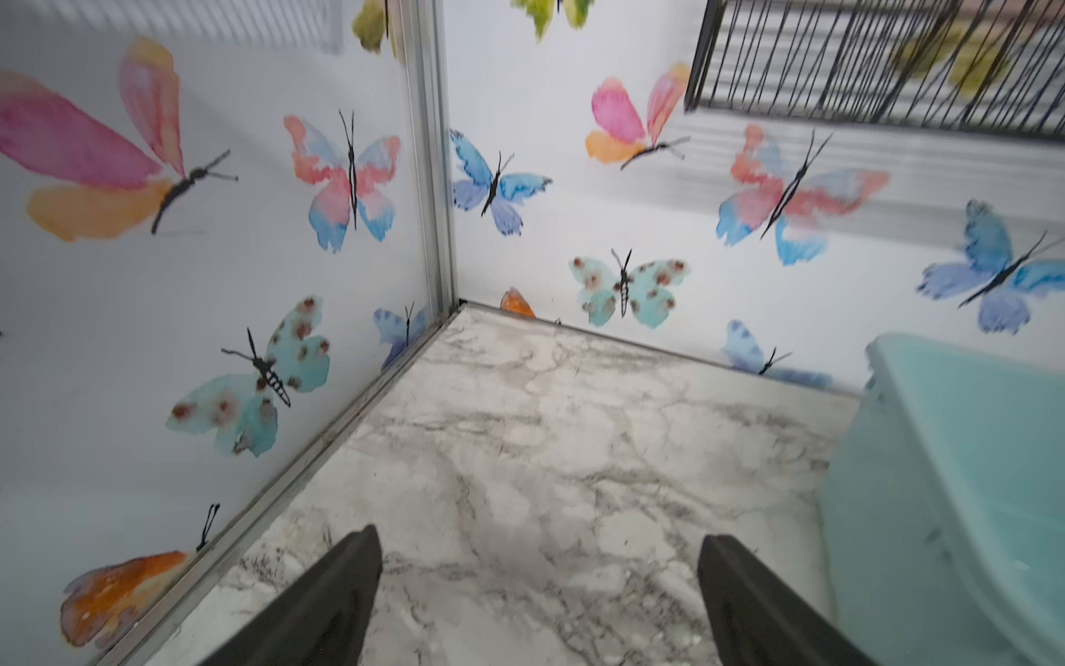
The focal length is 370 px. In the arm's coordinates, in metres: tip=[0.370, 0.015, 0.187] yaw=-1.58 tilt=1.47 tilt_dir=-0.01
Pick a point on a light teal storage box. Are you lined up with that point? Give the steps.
Light teal storage box: pixel (944, 487)
Going straight down, the gripper lands: below the image
Gap right in the image ≈ 0.173 m
Gap up in the image ≈ 0.048 m
Image right, in the arm's axes = (cos(yaw), sin(yaw)) = (cos(-1.58), sin(-1.58)) = (-0.009, -1.000)
Image up, in the arm's axes = (-sin(yaw), cos(yaw)) = (1.000, -0.009)
Move = gap right × image right + gap up × image up = 0.173 × (-0.009, -1.000) + 0.048 × (1.000, -0.009) = (0.046, -0.173) m
Goal = tip + move = (0.370, 0.015) + (0.046, -0.173) = (0.416, -0.158) m
Length of the move = √(0.046² + (-0.173)²) = 0.179 m
Lined up (within 0.02 m)? 0.179 ≥ 0.02, so no
